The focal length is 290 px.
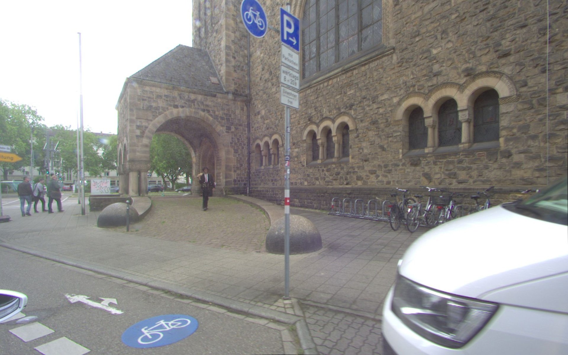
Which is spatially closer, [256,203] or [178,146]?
[256,203]

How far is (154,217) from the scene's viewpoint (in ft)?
36.5

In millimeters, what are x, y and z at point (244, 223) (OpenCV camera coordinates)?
(-1335, 1318, 9805)

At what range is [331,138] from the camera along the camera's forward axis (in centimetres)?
1352

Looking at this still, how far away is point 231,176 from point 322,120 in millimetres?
7747

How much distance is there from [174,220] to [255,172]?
28.5ft

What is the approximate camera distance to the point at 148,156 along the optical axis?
15939 millimetres

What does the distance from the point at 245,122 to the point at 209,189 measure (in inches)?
287

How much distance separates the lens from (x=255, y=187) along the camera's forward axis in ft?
60.8

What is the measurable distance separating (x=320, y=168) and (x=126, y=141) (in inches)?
449

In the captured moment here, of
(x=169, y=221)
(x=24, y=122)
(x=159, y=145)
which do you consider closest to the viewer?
(x=169, y=221)

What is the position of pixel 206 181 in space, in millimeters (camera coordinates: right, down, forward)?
(-3511, -79, 13187)

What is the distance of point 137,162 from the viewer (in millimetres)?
15574

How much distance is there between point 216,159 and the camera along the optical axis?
19.7 metres

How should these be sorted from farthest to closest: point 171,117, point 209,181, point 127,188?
point 127,188 > point 171,117 > point 209,181

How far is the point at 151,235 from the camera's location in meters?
8.42

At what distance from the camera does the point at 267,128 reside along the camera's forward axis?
57.5 ft

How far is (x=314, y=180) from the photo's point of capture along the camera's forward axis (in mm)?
13899

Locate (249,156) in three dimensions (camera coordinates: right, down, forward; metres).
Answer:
(-2.28, -1.65, 19.21)

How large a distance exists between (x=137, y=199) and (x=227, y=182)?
553 centimetres

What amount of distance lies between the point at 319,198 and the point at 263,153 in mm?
5922

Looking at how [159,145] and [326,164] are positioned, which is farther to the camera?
[159,145]
